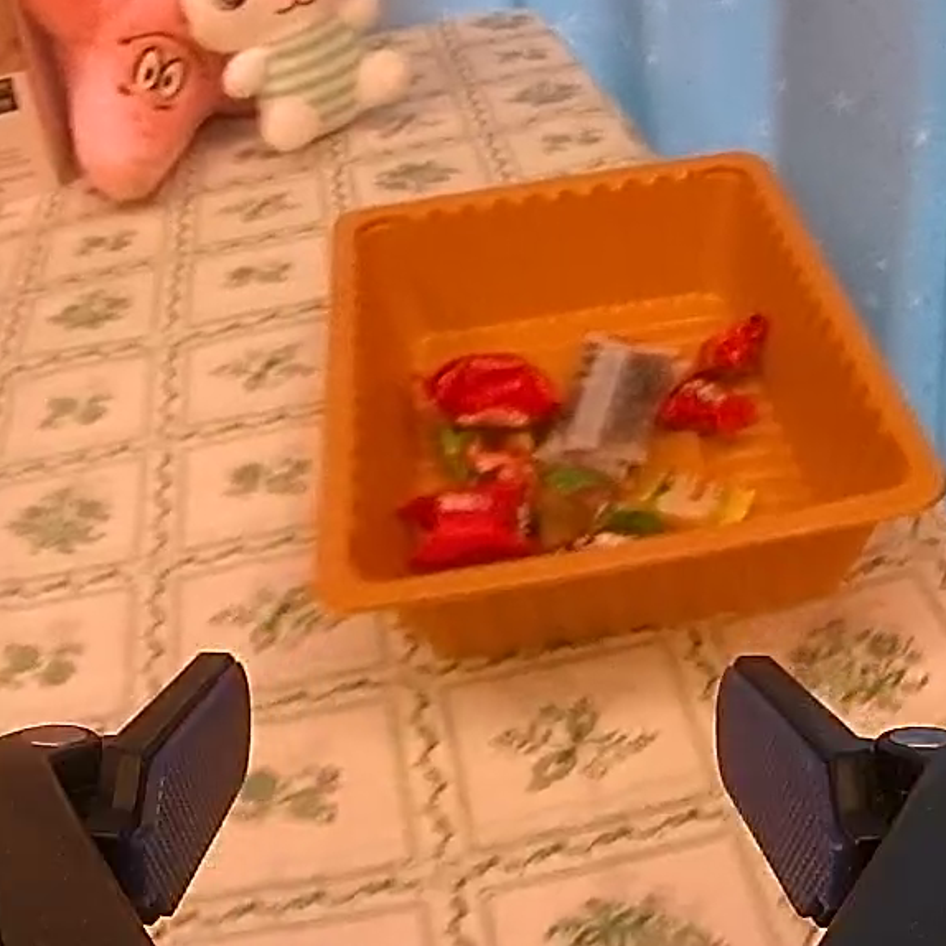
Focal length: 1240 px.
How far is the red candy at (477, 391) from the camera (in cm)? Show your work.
Real span: about 5.7 cm
Edges: (426, 391), (557, 391)
Span in the image = 557 - 426 = 131 px
Depth = focal length * real span / span in the image = 1240 * 5.7 / 131 = 54.0 cm
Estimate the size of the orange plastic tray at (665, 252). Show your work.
Real span: about 21.7 cm
Edges: (323, 450), (879, 358)
Span in the image = sqrt((879 - 323)^2 + (450 - 358)^2) = 564 px
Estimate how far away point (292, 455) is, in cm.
56.9
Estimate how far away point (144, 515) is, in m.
0.548
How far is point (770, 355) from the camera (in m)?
0.558
